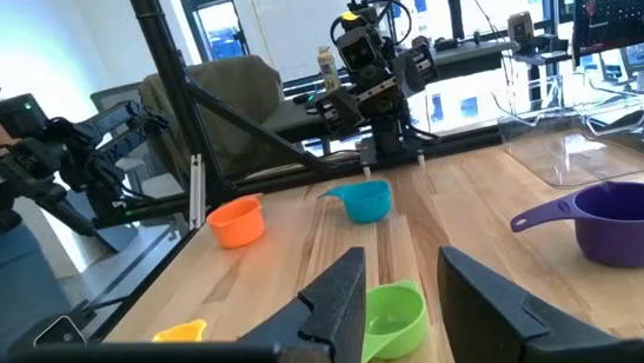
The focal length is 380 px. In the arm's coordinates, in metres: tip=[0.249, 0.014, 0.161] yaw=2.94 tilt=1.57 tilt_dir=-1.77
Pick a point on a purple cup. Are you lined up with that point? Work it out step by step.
Purple cup: at (628, 231)
Spot straight below the gripper: below the image
Error right in the image ≈ 0.190 m
Error up in the image ≈ 0.203 m
Image right, in the arm's axes = (cos(yaw), sin(yaw)) = (cos(2.94), sin(2.94)) = (-0.980, 0.200)
Image up, in the arm's axes = (-sin(yaw), cos(yaw)) = (-0.200, -0.980)
Move = error right · image right + error up · image up = 0.190 · (-0.980, 0.200) + 0.203 · (-0.200, -0.980) = (-0.227, -0.161) m
New position = tip + move = (0.249, 0.014) + (-0.227, -0.161) = (0.022, -0.147) m
Length of the move = √((-0.227)² + (-0.161)²) = 0.278 m
Lined up (within 0.02 m)? 0.278 ≥ 0.02, so no
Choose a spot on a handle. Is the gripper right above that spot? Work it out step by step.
Handle: at (559, 209)
Spot straight below the gripper: below the image
Error right in the image ≈ 0.151 m
Error up in the image ≈ 0.246 m
Image right, in the arm's axes = (cos(yaw), sin(yaw)) = (cos(2.94), sin(2.94)) = (-0.980, 0.200)
Image up, in the arm's axes = (-sin(yaw), cos(yaw)) = (-0.200, -0.980)
Move = error right · image right + error up · image up = 0.151 · (-0.980, 0.200) + 0.246 · (-0.200, -0.980) = (-0.197, -0.211) m
New position = tip + move = (0.249, 0.014) + (-0.197, -0.211) = (0.052, -0.197) m
Length of the move = √((-0.197)² + (-0.211)²) = 0.289 m
Lined up (within 0.02 m)? 0.289 ≥ 0.02, so no
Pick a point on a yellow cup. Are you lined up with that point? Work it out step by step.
Yellow cup: at (183, 332)
Spot straight below the gripper: below the image
Error right in the image ≈ -0.228 m
Error up in the image ≈ 0.202 m
Image right, in the arm's axes = (cos(yaw), sin(yaw)) = (cos(2.94), sin(2.94)) = (-0.980, 0.200)
Image up, in the arm's axes = (-sin(yaw), cos(yaw)) = (-0.200, -0.980)
Move = error right · image right + error up · image up = -0.228 · (-0.980, 0.200) + 0.202 · (-0.200, -0.980) = (0.183, -0.244) m
New position = tip + move = (0.249, 0.014) + (0.183, -0.244) = (0.432, -0.230) m
Length of the move = √(0.183² + (-0.244)²) = 0.305 m
Lined up (within 0.02 m)? 0.305 ≥ 0.02, so no
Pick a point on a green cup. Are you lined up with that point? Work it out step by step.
Green cup: at (394, 302)
Spot straight below the gripper: below the image
Error right in the image ≈ -0.021 m
Error up in the image ≈ 0.196 m
Image right, in the arm's axes = (cos(yaw), sin(yaw)) = (cos(2.94), sin(2.94)) = (-0.980, 0.200)
Image up, in the arm's axes = (-sin(yaw), cos(yaw)) = (-0.200, -0.980)
Move = error right · image right + error up · image up = -0.021 · (-0.980, 0.200) + 0.196 · (-0.200, -0.980) = (-0.019, -0.196) m
New position = tip + move = (0.249, 0.014) + (-0.019, -0.196) = (0.230, -0.182) m
Length of the move = √((-0.019)² + (-0.196)²) = 0.197 m
Lined up (within 0.02 m)? 0.197 ≥ 0.02, so no
